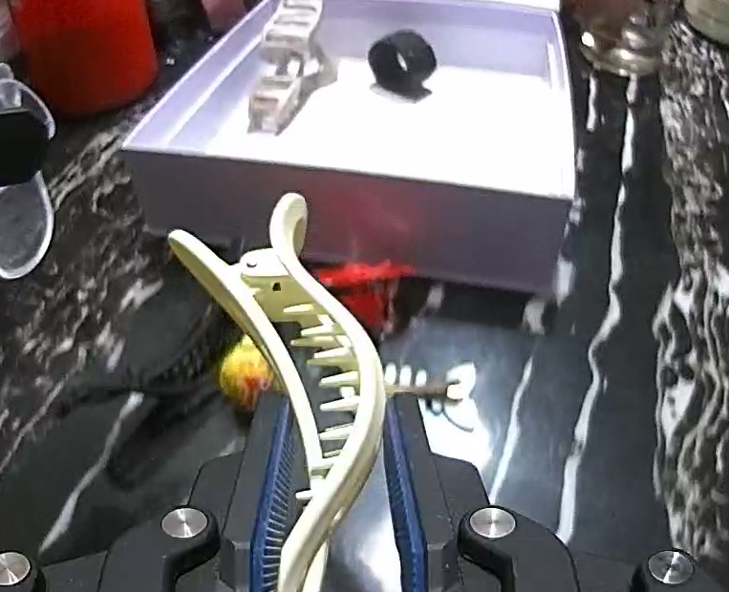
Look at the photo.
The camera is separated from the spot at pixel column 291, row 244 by 139 mm.
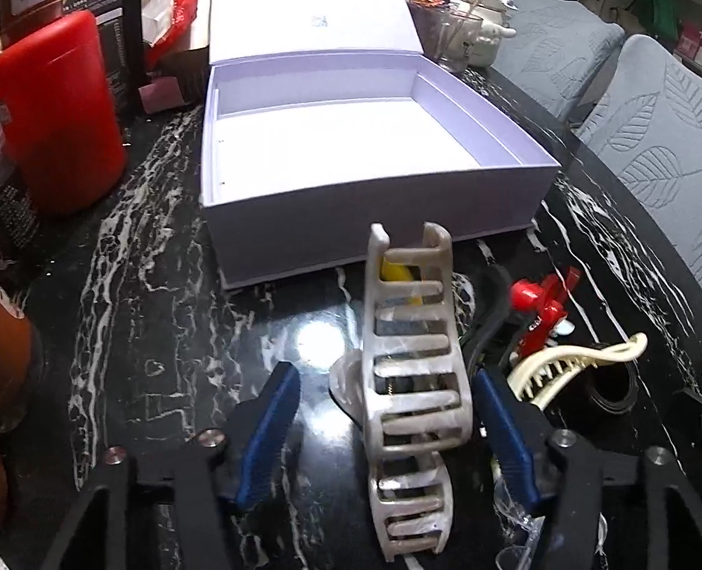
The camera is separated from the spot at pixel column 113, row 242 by 203 mm.
